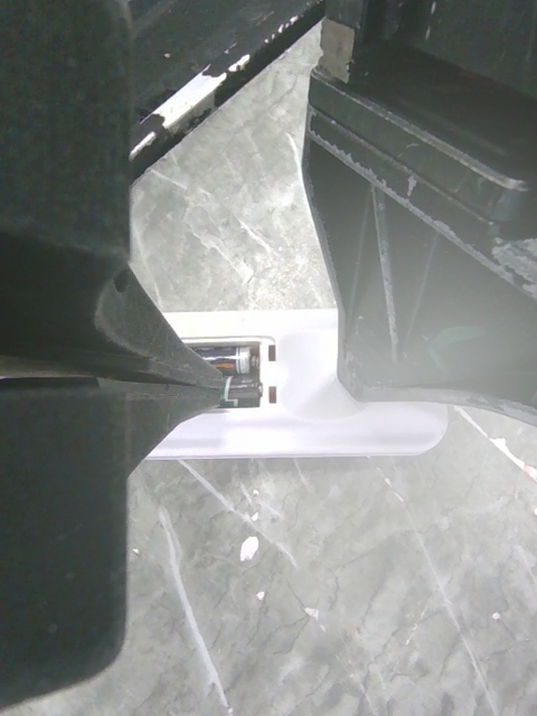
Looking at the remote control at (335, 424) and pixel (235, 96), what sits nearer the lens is the remote control at (335, 424).
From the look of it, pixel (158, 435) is 9 centimetres from the camera.
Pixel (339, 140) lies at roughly 8 centimetres from the camera.
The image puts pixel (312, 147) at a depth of 9 centimetres.
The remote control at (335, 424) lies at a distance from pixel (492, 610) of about 8 centimetres.
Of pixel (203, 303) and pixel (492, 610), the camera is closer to pixel (492, 610).
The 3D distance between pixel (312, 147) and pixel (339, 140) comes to 1 centimetre.
